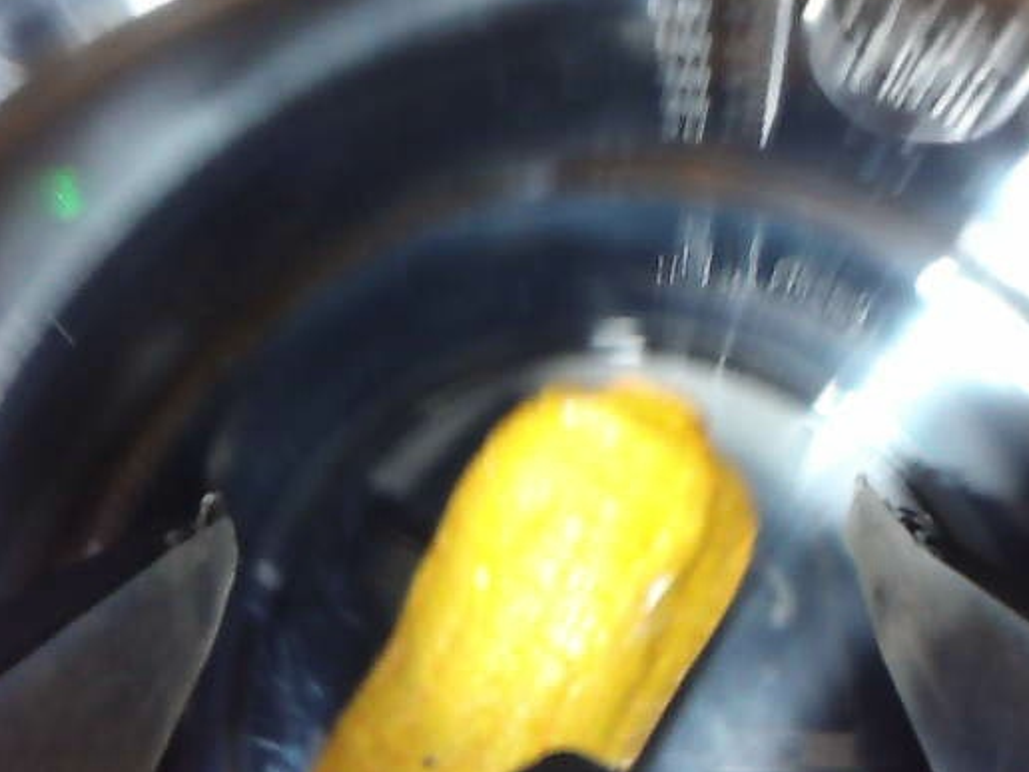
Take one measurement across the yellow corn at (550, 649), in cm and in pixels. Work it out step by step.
True size ≈ 3.9 cm
Endpoints: (414, 578), (665, 709)
Size in pixels = √((665 − 414)² + (709 − 578)²) = 283 px
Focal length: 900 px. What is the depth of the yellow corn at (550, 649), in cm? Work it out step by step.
Distance = focal length × true size / size in pixels = 900 × 3.9 / 283 = 12.4 cm
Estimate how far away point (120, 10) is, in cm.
12.1
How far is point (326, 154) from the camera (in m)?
0.14
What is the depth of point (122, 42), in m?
0.12
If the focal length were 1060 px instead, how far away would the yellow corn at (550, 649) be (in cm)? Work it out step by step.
Distance = focal length × true size / size in pixels = 1060 × 3.9 / 283 = 14.6 cm
